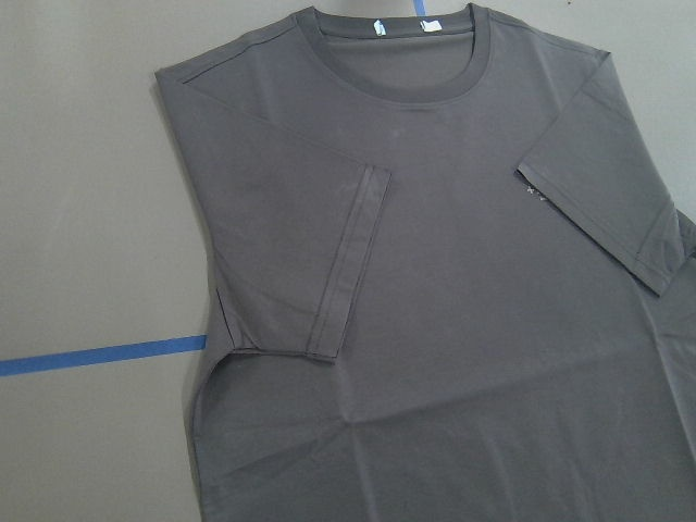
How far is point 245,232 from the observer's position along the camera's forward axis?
391 millimetres

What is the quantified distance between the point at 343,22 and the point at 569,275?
12.34 inches

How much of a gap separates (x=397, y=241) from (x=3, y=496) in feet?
1.04

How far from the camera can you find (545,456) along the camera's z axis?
1.263 ft

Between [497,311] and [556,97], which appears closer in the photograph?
[497,311]

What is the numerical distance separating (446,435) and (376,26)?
37.6 cm

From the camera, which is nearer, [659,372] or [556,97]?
[659,372]

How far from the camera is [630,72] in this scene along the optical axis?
0.55 m

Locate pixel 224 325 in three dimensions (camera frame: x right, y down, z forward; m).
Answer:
(-0.089, 0.044, 0.363)

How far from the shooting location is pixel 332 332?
14.93 inches

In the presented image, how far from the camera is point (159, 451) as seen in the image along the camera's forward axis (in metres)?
0.33

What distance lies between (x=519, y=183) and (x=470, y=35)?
169 millimetres

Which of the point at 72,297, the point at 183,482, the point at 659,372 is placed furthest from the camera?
the point at 659,372

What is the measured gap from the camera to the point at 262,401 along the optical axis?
35.2 cm

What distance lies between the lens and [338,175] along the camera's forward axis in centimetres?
42.6

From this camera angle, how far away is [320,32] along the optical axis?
1.544 ft

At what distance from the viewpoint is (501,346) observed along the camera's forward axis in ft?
1.34

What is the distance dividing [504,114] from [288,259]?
260 millimetres

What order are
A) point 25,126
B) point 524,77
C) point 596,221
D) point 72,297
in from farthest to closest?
point 524,77
point 596,221
point 25,126
point 72,297

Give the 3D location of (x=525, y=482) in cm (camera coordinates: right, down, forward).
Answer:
(13.2, 16.2, 37.5)

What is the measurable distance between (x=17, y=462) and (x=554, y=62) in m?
0.58

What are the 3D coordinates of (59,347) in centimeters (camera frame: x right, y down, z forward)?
(-19.2, 5.6, 33.6)

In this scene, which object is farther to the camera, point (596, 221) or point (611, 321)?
point (596, 221)
